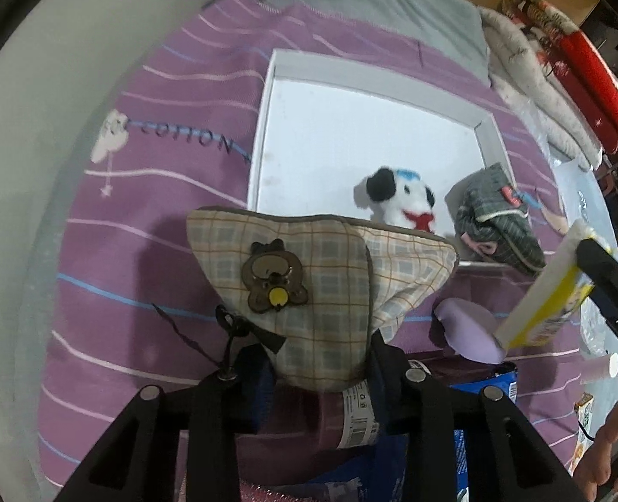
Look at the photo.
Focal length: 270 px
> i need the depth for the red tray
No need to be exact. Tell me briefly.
The camera can't see the red tray from here.
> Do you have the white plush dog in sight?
yes
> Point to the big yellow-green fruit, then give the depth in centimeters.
I don't see the big yellow-green fruit anywhere in the frame.
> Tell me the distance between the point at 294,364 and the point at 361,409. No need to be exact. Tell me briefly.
It's about 6 cm.
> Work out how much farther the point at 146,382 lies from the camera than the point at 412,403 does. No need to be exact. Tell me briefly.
5 cm farther.
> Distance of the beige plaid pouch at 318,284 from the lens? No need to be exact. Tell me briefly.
That's 10 cm.
